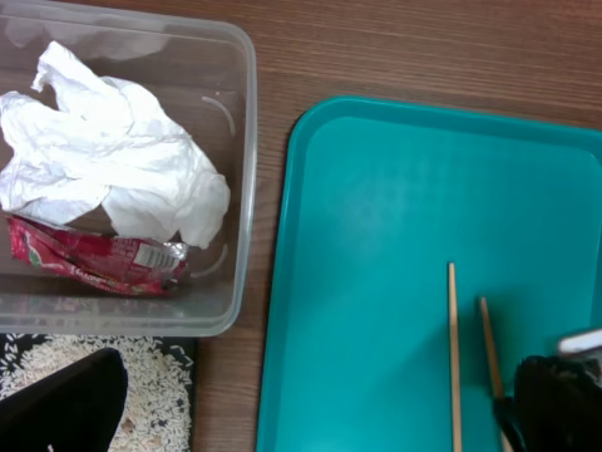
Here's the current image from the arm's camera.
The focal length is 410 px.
if the hand moves 20 inches straight ahead, does it still fall short of the thin wooden chopstick seen at (453, 288) no
What lateral correction lines the TCP up with the red wrapper seen at (124, 265) in inches? Round it. Spell it out. left: six inches
how far is the red wrapper seen at (124, 265) in front of gripper along the direction its pointing
Answer in inches. Round it. Spell it out. eight inches
Sideways adjustment for the thin wooden chopstick seen at (453, 288) in inches? Round it. Spell it out. right: four inches
